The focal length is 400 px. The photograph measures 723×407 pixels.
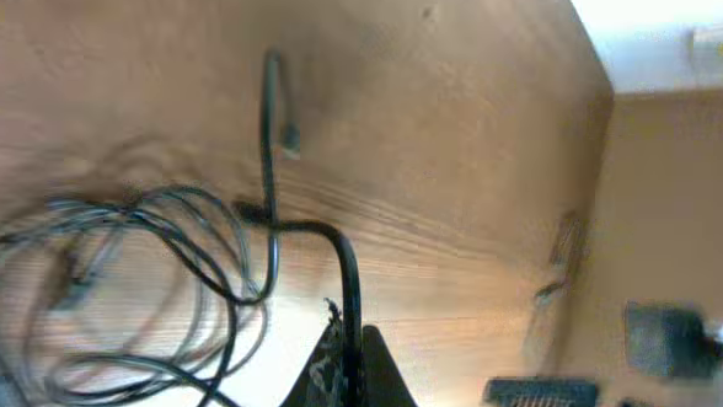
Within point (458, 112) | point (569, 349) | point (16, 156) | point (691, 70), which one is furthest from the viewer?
point (569, 349)

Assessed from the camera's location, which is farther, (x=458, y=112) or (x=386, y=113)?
(x=458, y=112)

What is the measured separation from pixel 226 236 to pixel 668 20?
0.718 meters

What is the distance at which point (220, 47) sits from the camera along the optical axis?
0.721 feet

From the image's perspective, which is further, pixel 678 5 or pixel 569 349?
pixel 569 349

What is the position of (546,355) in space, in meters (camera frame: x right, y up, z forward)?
(0.364, -0.300, 0.780)

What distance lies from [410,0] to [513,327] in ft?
1.662

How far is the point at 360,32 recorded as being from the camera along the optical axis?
0.296 m

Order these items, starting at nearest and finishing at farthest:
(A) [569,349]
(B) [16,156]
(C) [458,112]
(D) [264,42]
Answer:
1. (B) [16,156]
2. (D) [264,42]
3. (C) [458,112]
4. (A) [569,349]

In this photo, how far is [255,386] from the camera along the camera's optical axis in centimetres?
27.0

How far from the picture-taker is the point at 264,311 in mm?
267

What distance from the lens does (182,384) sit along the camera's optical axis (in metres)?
0.230

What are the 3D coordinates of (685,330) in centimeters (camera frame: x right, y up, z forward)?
(18.5, -7.2, 22.7)

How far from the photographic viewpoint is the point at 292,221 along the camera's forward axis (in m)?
0.273

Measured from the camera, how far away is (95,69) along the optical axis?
0.586 feet

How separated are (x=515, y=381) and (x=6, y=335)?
11.41 inches

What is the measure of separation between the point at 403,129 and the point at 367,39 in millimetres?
83

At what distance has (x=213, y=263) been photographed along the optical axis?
0.771 ft

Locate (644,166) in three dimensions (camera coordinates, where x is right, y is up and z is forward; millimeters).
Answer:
(596, 78, 835)

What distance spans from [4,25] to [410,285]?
1.107ft

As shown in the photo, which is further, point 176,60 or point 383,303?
point 383,303

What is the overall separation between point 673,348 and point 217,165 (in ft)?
0.924

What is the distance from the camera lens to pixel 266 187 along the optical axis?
25.4 cm
